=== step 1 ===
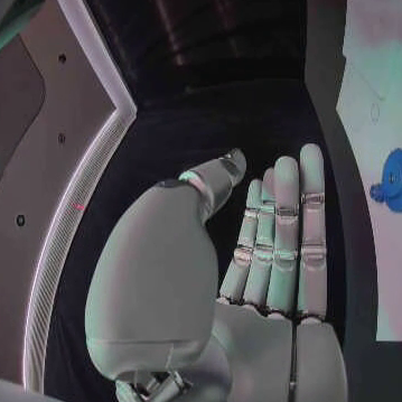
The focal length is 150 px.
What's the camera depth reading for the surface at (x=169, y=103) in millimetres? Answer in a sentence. Seen from the camera, the surface at (x=169, y=103) lies at a depth of 1176 millimetres.
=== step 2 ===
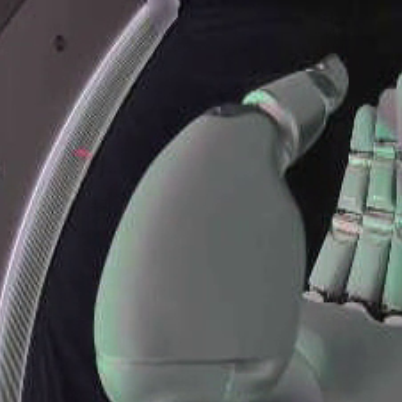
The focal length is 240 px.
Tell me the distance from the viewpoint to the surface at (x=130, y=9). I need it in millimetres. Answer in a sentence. The photo places the surface at (x=130, y=9) at a depth of 1238 millimetres.
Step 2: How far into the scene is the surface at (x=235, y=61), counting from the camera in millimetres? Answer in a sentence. The camera is separated from the surface at (x=235, y=61) by 874 millimetres.
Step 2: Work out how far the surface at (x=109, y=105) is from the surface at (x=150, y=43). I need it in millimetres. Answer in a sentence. The estimated distance from the surface at (x=150, y=43) to the surface at (x=109, y=105) is 365 millimetres.
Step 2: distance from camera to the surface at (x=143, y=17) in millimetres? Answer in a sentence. The distance between the lens and the surface at (x=143, y=17) is 1265 millimetres.
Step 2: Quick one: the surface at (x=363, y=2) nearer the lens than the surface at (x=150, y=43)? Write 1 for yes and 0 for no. 1
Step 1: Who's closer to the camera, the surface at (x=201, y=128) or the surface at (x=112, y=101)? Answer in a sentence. Between the surface at (x=112, y=101) and the surface at (x=201, y=128), the nearer to the camera turns out to be the surface at (x=201, y=128).
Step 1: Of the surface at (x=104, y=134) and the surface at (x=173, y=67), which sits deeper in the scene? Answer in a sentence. Comparing the surface at (x=104, y=134) with the surface at (x=173, y=67), the object at greater depth is the surface at (x=104, y=134).
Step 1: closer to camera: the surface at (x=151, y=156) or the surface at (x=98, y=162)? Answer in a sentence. Between the surface at (x=151, y=156) and the surface at (x=98, y=162), the one more in the foreground is the surface at (x=151, y=156).
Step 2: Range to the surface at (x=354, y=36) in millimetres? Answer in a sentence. The camera is separated from the surface at (x=354, y=36) by 573 millimetres.
